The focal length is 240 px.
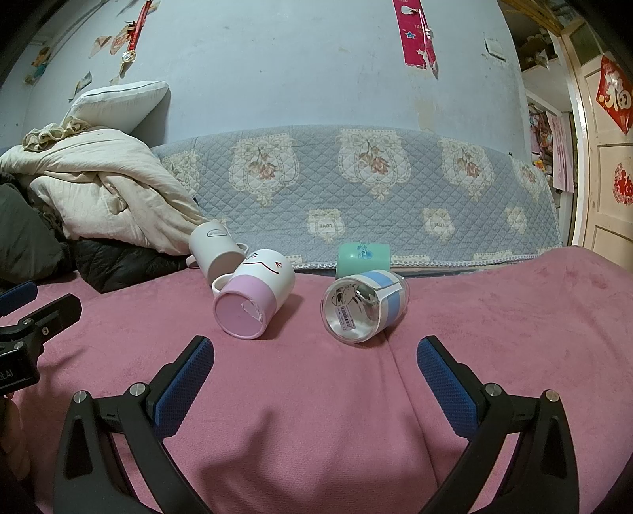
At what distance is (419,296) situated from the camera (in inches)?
14.82

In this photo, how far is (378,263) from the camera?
0.384 meters

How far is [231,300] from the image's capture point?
0.238 metres

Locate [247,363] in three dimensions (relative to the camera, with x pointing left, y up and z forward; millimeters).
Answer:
(67, -94, 217)

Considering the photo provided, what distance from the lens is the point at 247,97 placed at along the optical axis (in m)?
0.614

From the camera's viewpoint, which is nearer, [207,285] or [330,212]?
[207,285]

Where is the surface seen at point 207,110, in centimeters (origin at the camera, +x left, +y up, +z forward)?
(36.0, 51.5, 62.7)

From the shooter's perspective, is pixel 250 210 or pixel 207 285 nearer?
pixel 207 285

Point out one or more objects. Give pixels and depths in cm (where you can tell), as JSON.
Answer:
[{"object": "pink-and-white mug", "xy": [253, 299], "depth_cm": 23.4}, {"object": "green cup", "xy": [363, 257], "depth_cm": 39.2}, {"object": "blue band", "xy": [393, 306]}, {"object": "grey quilted cover", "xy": [356, 190], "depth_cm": 57.7}]

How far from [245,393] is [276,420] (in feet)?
0.127

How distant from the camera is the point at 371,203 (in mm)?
574

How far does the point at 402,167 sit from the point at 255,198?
1.279 ft

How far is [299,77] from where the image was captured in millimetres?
589

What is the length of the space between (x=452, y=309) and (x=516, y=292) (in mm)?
183

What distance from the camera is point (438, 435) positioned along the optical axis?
14.4cm

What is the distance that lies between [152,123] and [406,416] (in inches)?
41.60

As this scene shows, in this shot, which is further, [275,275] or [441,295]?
[441,295]

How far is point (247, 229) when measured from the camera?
590 millimetres
